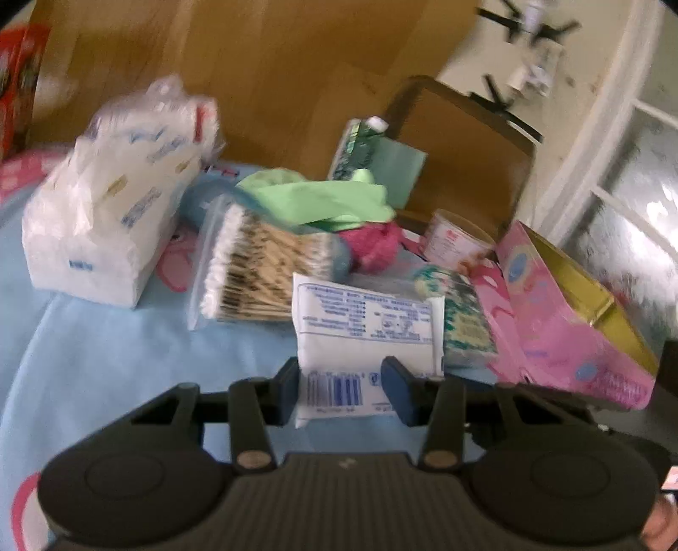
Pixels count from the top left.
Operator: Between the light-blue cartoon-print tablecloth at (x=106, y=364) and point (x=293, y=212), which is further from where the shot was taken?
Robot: point (x=293, y=212)
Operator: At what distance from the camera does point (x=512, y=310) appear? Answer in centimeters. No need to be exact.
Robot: 35
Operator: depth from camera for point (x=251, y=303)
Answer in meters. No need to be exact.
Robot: 0.17
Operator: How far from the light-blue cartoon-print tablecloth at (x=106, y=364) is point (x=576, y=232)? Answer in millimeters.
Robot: 859
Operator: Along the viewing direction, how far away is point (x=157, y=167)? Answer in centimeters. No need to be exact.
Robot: 18
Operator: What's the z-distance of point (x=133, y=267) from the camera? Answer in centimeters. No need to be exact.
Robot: 14
